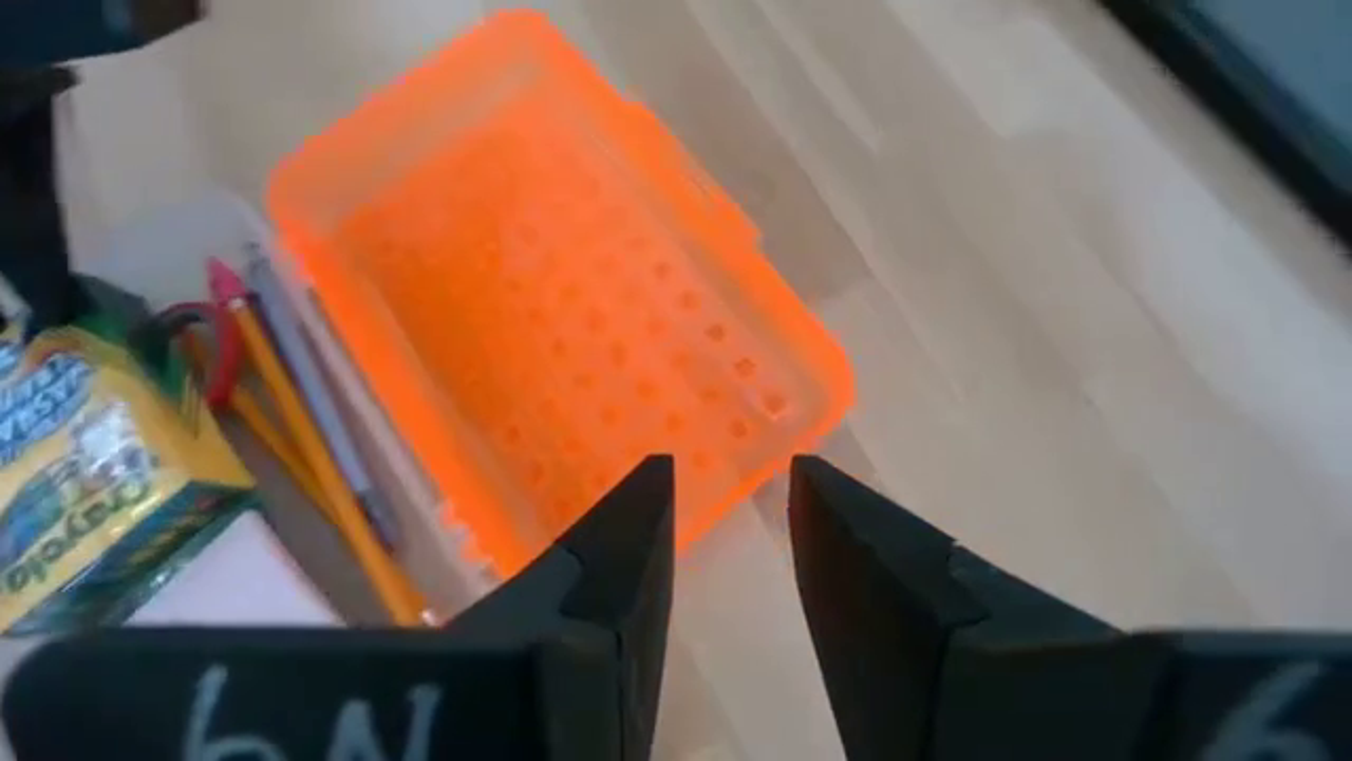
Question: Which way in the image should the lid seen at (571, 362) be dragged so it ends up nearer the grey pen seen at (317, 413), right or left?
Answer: left

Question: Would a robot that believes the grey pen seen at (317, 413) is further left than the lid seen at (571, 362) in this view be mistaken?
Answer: no

